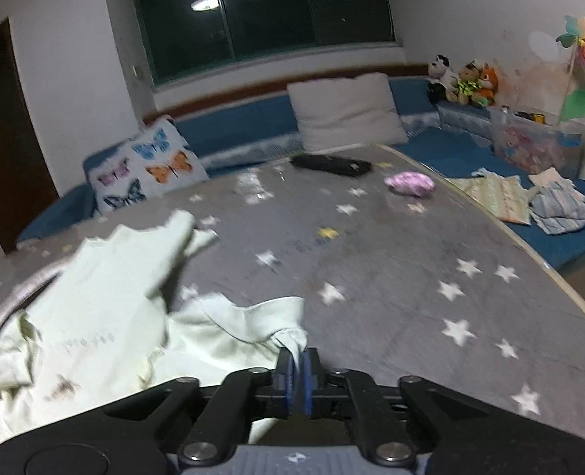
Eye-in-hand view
additional distance the surface at (233, 22) beyond the surface at (486, 157) (cm): 95
z offset the surface at (406, 17) from the surface at (199, 289) (cm): 176
far object the surface at (54, 91) vs the surface at (165, 21): surface at (165, 21)
the surface at (136, 17) z-depth (cm): 205
real distance the surface at (54, 91) to the surface at (233, 22) (cm): 148
